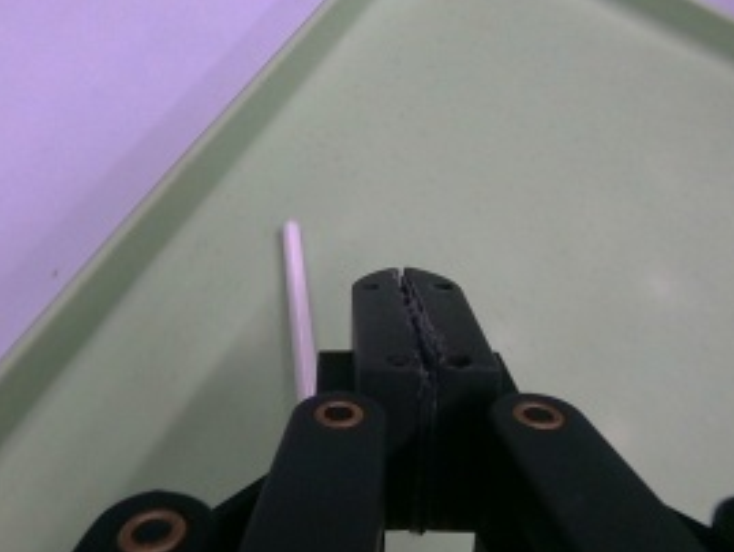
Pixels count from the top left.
[request] what is distance of the surface at (58, 173) to the camera
[reply] The depth is 151 millimeters.
[request] Where along the depth axis is the surface at (4, 501), counting from the camera?
[reply] About 116 millimeters from the camera.
[request] distance from camera to the surface at (369, 206)?
[reply] Roughly 161 millimeters from the viewpoint.
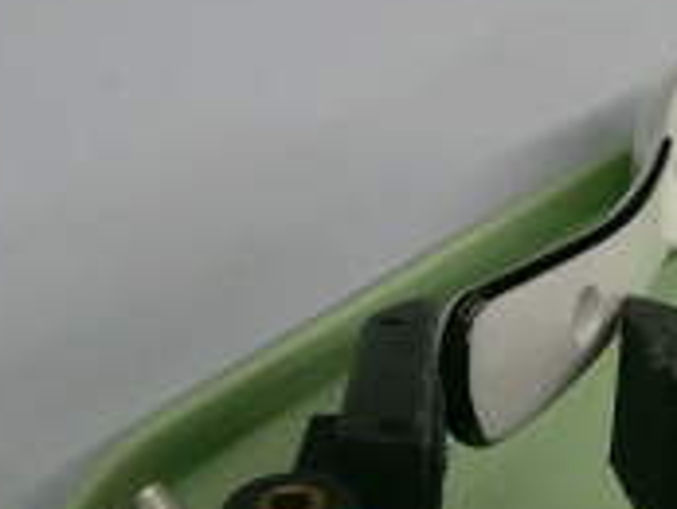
[request] what is distance of the surface at (205, 507) to the camera
[reply] The depth is 132 millimeters.
[request] Where along the depth axis is the surface at (408, 45), counting from the camera?
[reply] About 199 millimeters from the camera.
[request] distance from camera to the surface at (428, 389)?
[reply] Roughly 82 millimeters from the viewpoint.
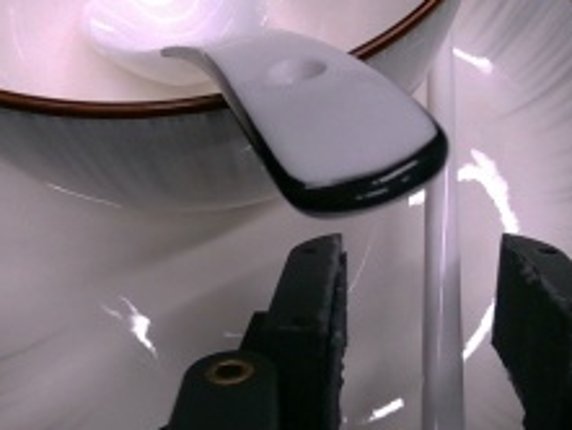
[request] what is distance of the surface at (192, 167) to the camera
[reply] The depth is 89 millimeters.
[request] Where along the depth axis is the surface at (361, 252), counting from the camera?
[reply] About 143 millimeters from the camera.
[request] distance from camera to the surface at (179, 234)?
[reply] Roughly 146 millimeters from the viewpoint.
